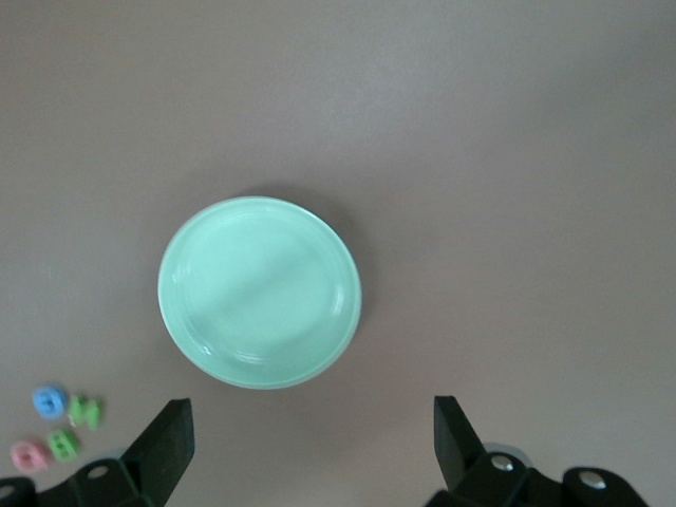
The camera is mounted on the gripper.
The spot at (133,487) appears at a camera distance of 0.098 m.
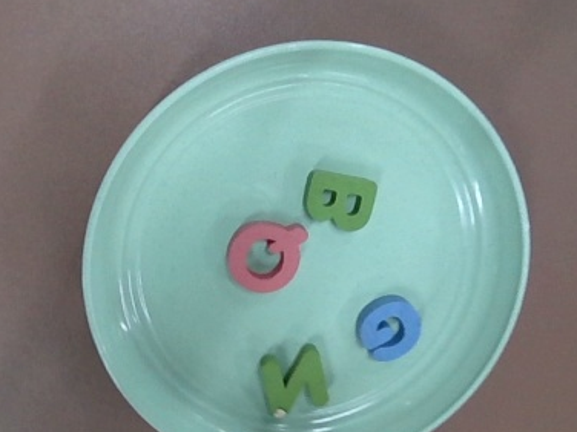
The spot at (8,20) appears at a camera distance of 0.241 m.
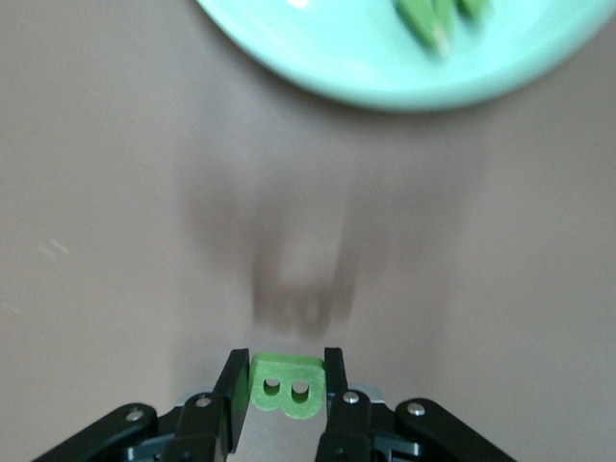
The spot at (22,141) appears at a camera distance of 0.169 m.
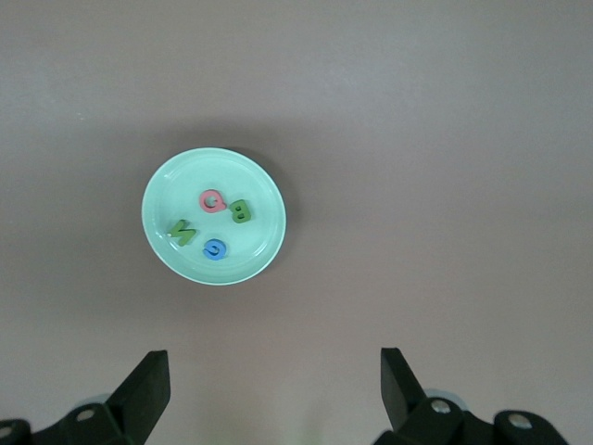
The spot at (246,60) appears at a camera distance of 0.457 m.
